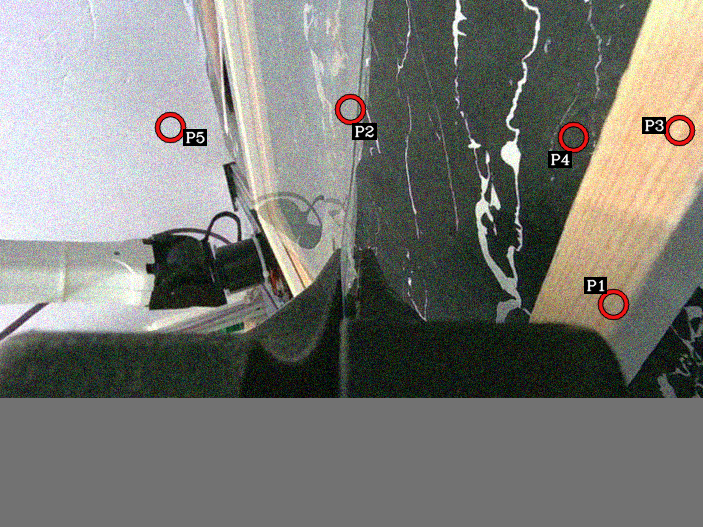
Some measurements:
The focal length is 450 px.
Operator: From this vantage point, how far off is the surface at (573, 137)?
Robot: ~9.1 cm
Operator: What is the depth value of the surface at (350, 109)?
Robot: ~20.2 cm
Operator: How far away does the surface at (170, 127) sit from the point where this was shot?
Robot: ~77.3 cm
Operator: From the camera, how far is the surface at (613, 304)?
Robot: ~6.6 cm
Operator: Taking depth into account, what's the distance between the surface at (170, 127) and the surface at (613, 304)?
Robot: ~79.9 cm
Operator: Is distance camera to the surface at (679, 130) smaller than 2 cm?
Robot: no
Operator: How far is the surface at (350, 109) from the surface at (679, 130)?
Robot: ~16.0 cm
